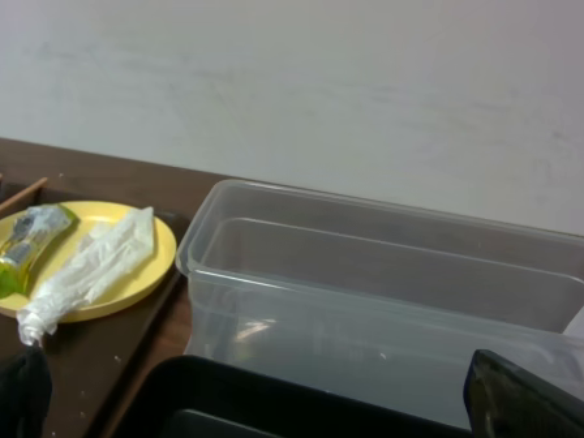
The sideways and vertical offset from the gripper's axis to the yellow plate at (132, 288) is 10.6 centimeters to the left and 12.7 centimeters down.
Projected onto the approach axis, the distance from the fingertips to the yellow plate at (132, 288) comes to 24.4 centimeters.
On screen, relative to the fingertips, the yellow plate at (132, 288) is higher.
